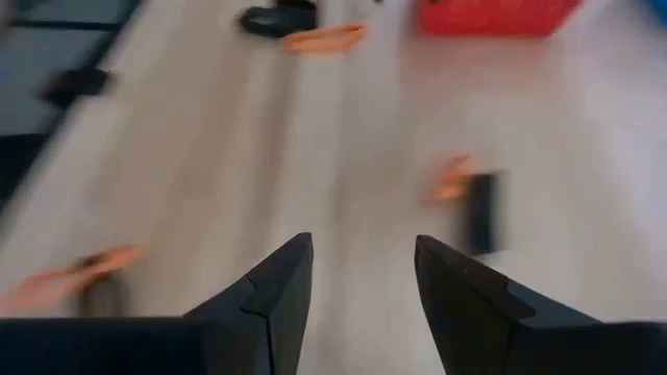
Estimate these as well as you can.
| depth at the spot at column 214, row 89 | 28.7 cm. |
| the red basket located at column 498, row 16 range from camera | 29.9 cm. |
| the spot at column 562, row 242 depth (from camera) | 21.4 cm. |
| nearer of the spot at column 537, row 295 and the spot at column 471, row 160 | The spot at column 537, row 295. |
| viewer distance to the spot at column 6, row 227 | 21.8 cm. |
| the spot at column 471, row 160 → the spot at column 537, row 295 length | 19.4 cm. |
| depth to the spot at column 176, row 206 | 22.7 cm. |
